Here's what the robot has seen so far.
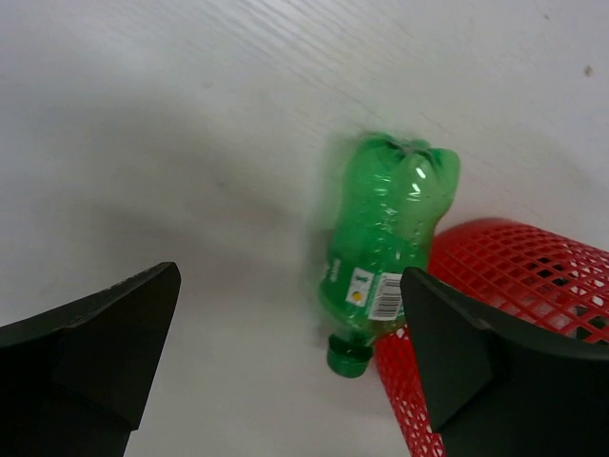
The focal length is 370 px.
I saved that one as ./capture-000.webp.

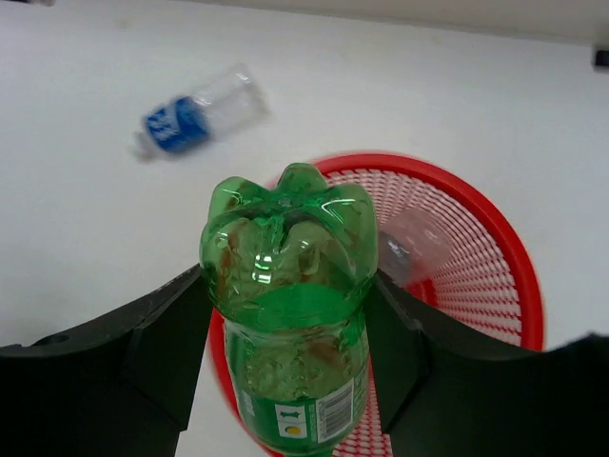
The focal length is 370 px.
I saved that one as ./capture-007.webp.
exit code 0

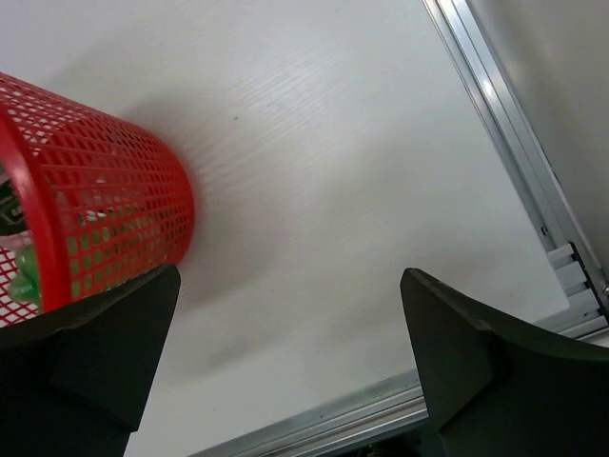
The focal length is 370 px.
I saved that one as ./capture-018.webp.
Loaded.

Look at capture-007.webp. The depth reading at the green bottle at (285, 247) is 0.12 m.
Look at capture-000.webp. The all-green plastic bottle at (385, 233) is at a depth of 0.20 m.
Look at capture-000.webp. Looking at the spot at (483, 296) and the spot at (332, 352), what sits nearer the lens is the spot at (483, 296).
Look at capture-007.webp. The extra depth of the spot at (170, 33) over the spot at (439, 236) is 0.25 m.
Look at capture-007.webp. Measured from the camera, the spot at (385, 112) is 0.53 m away.
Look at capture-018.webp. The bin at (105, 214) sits 0.22 m from the camera.
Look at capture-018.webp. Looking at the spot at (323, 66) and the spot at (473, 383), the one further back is the spot at (323, 66).
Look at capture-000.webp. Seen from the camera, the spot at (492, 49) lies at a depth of 0.22 m.
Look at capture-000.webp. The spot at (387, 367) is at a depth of 0.26 m.
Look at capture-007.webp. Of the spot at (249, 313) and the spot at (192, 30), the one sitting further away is the spot at (192, 30).
